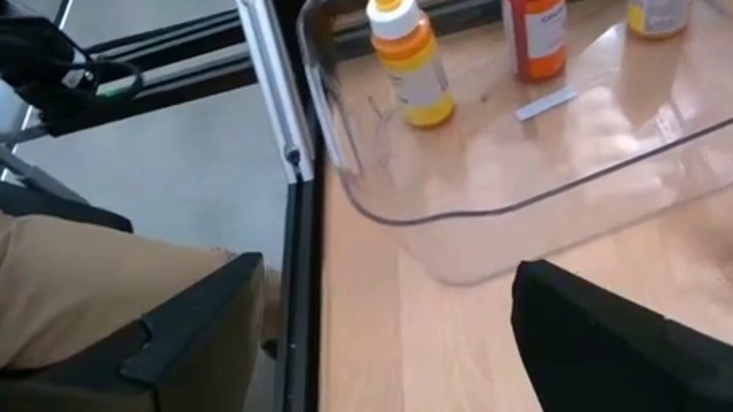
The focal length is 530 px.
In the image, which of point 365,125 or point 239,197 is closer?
point 365,125

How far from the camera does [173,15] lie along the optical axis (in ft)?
6.560

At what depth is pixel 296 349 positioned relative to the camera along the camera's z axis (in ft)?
1.026

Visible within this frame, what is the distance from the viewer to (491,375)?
0.903 ft

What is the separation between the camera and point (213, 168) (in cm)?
154.3

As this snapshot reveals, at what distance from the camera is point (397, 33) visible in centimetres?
28.4

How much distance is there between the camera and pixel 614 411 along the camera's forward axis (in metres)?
0.075

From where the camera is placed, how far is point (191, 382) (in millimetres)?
68

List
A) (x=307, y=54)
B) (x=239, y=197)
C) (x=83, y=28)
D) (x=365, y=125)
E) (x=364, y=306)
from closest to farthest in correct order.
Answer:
(x=307, y=54) → (x=364, y=306) → (x=365, y=125) → (x=239, y=197) → (x=83, y=28)

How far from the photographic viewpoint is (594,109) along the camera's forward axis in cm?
32.5

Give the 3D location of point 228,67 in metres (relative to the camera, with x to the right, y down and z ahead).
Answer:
(-0.116, -0.117, 0.431)

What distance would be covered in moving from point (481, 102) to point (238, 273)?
29.0cm

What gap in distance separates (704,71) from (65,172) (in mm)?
1937

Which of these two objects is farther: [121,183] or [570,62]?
[121,183]

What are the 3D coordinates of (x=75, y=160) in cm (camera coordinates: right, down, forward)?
(-103.2, -16.0, 179.5)

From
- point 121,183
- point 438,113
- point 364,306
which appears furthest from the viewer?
point 121,183

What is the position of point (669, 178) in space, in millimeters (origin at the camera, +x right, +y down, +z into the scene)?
(165, -15, 292)

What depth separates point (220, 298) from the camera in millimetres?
82

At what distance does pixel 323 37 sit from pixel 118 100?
20.6 centimetres

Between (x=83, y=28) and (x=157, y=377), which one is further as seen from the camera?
(x=83, y=28)

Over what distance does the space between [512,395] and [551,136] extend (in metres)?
0.154

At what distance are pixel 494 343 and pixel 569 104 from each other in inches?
6.16

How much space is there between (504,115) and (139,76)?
0.324 m
